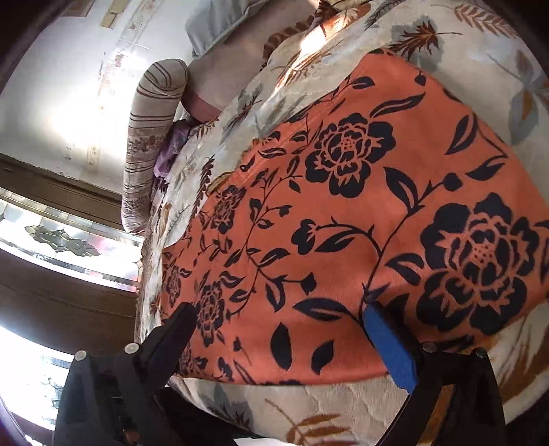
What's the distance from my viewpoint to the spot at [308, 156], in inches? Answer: around 6.7 inches
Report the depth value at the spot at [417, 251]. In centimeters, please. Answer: around 9.0 centimeters
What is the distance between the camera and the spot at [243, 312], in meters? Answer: around 0.169 meters
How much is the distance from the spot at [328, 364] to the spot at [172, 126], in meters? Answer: around 0.752 meters
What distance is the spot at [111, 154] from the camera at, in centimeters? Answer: around 86.7 centimeters
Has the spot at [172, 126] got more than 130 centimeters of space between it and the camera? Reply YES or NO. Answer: NO
